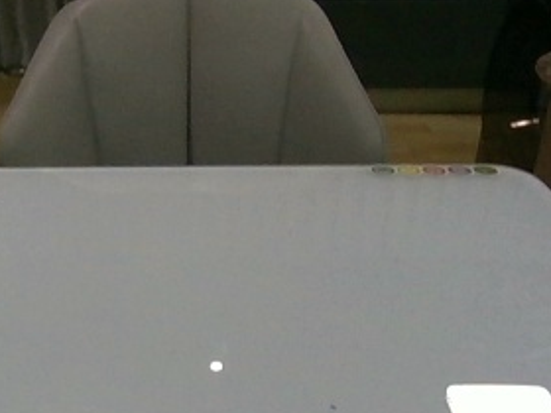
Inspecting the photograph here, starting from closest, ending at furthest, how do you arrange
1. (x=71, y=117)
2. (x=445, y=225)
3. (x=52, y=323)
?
(x=52, y=323) < (x=445, y=225) < (x=71, y=117)

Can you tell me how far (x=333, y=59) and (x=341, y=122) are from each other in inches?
3.16

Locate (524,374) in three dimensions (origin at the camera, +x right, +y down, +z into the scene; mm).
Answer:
(172, 119, 575)

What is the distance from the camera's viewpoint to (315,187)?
0.862 metres

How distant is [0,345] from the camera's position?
553 mm

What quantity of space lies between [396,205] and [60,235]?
1.122 feet

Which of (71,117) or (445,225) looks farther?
(71,117)

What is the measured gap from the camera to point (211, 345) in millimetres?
577

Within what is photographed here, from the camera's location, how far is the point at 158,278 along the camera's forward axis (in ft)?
2.179

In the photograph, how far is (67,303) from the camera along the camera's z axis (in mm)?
617

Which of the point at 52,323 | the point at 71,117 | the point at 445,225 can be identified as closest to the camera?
the point at 52,323

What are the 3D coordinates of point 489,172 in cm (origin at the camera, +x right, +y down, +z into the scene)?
(23.1, -3.6, 92.2)

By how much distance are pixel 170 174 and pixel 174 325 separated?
1.006 feet

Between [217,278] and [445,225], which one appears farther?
[445,225]

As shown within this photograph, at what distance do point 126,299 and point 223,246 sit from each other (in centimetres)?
12.8

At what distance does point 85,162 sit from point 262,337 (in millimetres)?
465

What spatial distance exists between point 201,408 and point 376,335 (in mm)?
162

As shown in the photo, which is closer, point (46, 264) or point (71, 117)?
point (46, 264)

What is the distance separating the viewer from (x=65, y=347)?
56.0cm

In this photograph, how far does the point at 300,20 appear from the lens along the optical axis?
994mm

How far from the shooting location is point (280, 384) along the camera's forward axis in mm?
540

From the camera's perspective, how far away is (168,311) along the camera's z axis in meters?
0.616

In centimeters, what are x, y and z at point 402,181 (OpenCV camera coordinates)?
(13.3, -2.5, 88.4)
